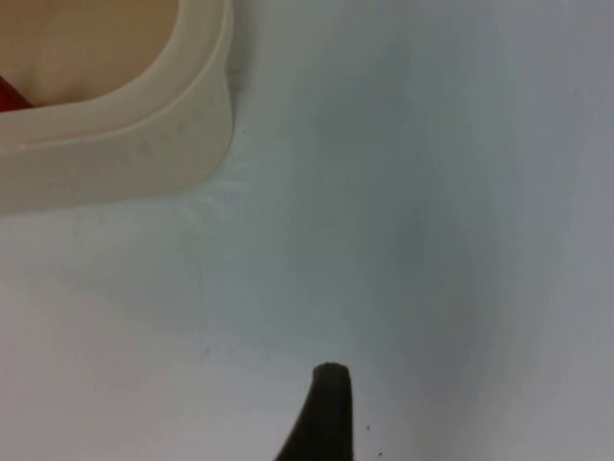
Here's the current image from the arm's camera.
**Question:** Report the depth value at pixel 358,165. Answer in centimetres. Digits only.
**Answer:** 41.3

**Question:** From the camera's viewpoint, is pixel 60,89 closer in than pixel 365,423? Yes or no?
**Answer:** No

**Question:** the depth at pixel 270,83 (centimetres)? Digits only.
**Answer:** 43.2

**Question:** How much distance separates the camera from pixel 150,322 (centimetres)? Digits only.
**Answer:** 39.1

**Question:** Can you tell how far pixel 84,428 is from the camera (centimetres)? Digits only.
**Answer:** 37.5

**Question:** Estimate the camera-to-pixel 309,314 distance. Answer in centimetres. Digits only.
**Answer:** 38.8

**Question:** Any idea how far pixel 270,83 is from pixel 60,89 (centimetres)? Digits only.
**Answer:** 15.3

